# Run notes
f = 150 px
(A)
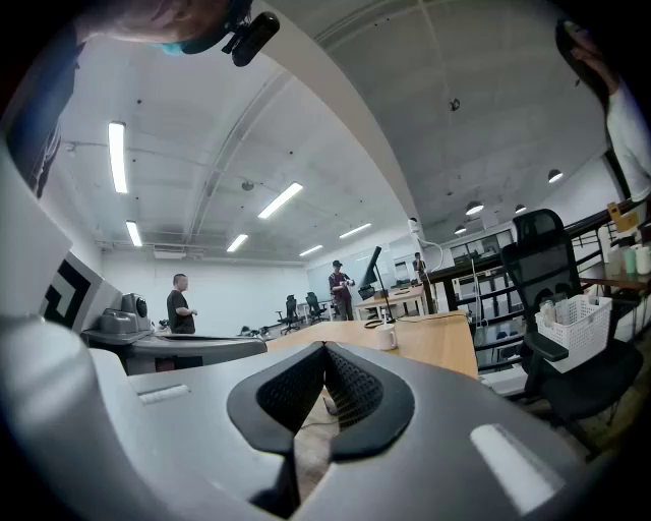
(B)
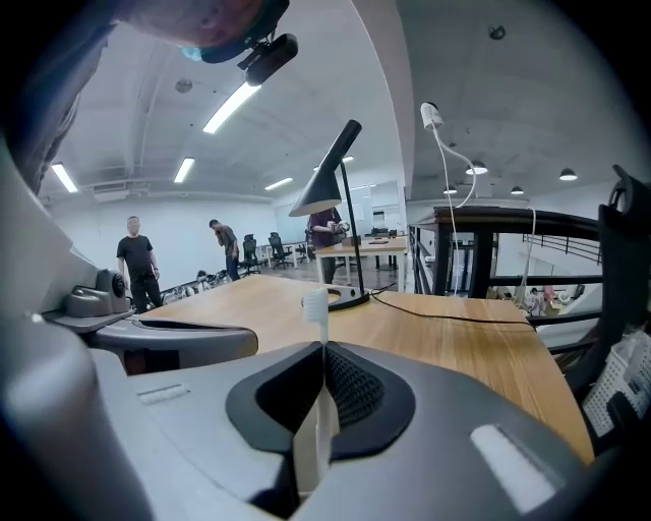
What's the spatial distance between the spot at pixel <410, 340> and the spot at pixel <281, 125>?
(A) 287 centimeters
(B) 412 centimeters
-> B
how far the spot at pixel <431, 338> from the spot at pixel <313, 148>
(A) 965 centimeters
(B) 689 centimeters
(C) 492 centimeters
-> C
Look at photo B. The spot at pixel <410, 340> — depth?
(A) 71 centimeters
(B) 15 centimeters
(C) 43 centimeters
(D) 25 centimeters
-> D
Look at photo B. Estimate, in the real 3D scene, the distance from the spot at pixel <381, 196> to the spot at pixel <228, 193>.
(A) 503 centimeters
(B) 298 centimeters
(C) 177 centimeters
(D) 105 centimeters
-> A
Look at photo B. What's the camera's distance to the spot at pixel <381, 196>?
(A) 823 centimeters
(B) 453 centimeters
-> B
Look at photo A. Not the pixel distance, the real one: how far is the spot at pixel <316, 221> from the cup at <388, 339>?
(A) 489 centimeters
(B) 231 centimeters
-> A
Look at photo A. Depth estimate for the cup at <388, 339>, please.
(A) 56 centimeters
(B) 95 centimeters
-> A
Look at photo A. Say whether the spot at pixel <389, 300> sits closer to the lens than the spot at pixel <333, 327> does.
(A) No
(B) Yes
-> A
